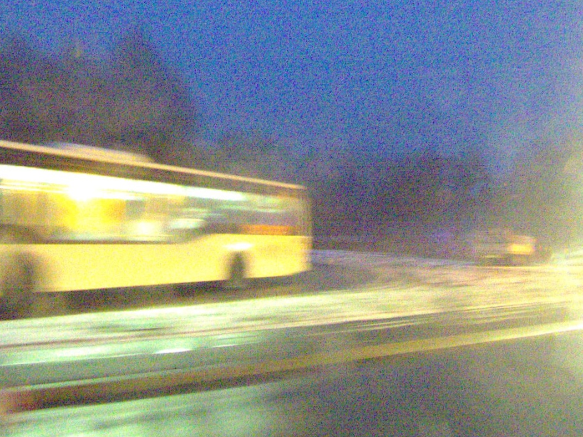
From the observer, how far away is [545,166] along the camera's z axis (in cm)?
3511

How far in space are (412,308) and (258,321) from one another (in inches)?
119

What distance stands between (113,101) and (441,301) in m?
14.2

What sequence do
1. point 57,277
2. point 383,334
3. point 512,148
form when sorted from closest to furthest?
point 383,334
point 57,277
point 512,148

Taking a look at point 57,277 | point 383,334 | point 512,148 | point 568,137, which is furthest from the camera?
point 512,148

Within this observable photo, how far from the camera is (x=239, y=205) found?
14351mm

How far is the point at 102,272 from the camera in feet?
36.3

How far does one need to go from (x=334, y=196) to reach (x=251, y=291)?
100.0ft

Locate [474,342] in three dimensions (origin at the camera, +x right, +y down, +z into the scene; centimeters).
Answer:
(253, 166, 775)

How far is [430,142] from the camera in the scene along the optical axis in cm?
5213

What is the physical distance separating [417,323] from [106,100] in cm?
1546

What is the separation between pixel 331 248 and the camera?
102 feet

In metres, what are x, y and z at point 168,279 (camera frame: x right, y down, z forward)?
(-2.87, 1.35, 12.48)

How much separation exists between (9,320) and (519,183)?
49324 millimetres

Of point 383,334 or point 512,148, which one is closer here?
point 383,334

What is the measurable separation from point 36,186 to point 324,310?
19.1 feet

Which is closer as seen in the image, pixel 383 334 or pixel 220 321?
pixel 383 334

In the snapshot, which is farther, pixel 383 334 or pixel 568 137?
pixel 568 137

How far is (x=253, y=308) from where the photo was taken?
337 inches

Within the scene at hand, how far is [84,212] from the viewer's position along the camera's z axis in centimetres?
1070

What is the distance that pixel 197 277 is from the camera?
1327 cm

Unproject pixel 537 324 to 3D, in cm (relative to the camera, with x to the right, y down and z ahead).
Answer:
(383, 160, 877)

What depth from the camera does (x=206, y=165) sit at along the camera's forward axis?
1368 centimetres
